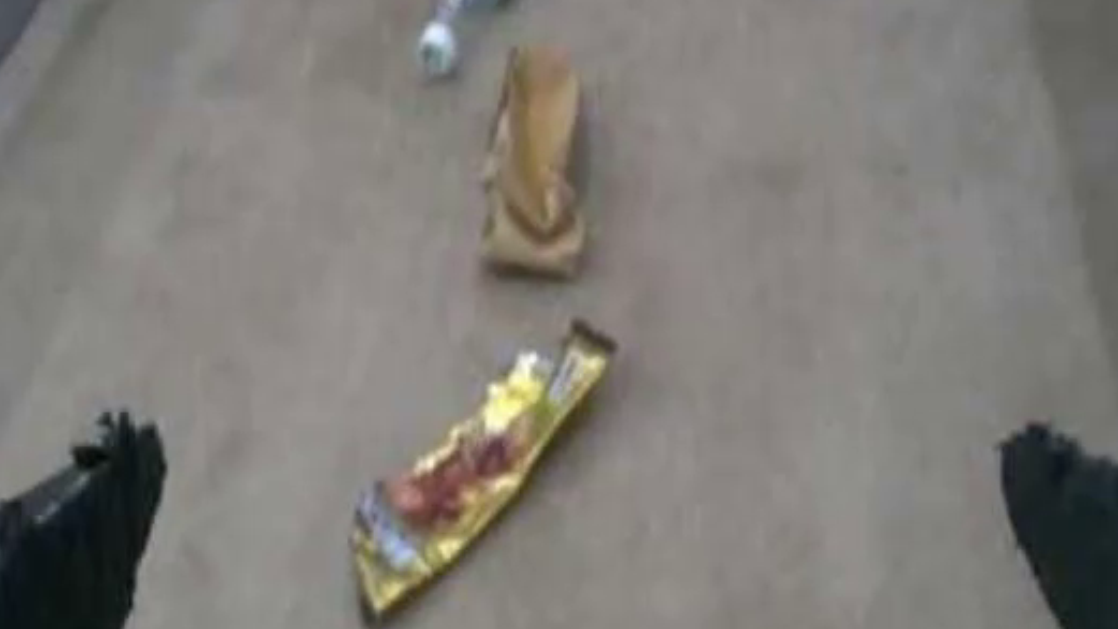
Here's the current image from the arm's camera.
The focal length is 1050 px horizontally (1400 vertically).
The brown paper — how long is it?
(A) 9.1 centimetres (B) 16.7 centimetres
(B)
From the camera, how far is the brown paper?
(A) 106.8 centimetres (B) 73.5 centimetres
(B)
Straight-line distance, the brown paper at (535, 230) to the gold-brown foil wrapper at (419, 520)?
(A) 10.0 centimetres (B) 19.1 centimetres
(B)
